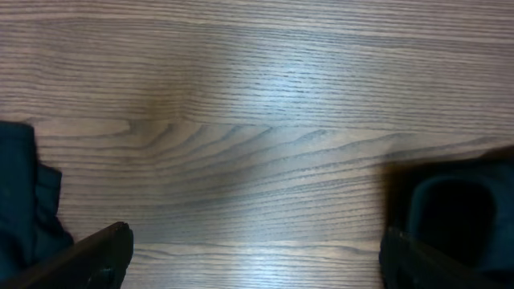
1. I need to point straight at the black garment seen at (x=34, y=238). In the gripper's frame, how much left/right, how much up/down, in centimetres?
20.2 centimetres to the left, 10.6 centimetres down
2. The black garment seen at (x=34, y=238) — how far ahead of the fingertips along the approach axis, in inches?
around 4.0 inches
